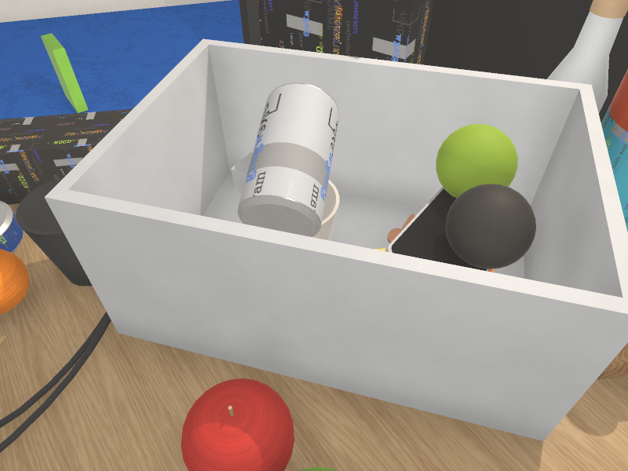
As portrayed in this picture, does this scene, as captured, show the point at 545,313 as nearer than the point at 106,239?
Yes

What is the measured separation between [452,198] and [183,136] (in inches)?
10.60

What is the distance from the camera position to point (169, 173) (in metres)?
0.47

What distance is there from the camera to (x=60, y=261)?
0.46 m

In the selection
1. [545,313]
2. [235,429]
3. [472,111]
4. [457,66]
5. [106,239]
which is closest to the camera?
[545,313]

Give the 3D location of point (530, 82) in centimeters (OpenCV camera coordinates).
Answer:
(19.6, -13.9, 43.8)

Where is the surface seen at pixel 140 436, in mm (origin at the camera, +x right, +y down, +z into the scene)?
(-140, 161, 387)

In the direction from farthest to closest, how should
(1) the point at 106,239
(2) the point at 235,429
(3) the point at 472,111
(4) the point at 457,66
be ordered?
(4) the point at 457,66, (3) the point at 472,111, (1) the point at 106,239, (2) the point at 235,429

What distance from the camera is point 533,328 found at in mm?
290

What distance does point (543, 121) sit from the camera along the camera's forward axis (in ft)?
1.50

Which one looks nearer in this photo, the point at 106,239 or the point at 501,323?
the point at 501,323

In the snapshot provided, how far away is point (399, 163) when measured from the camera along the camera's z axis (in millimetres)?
536

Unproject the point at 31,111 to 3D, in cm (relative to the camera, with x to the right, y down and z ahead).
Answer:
(-120.3, -52.6, 204.8)

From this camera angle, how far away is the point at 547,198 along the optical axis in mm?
464

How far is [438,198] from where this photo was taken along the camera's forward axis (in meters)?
0.43

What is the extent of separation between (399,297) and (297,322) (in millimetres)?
88

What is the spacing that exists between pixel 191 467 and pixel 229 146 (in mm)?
374

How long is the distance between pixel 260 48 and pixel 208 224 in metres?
0.26

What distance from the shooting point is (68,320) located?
0.46 metres

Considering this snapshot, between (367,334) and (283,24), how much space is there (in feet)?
1.34

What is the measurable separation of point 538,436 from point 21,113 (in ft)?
7.49

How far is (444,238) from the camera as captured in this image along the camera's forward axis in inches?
15.83

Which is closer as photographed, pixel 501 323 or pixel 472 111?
pixel 501 323
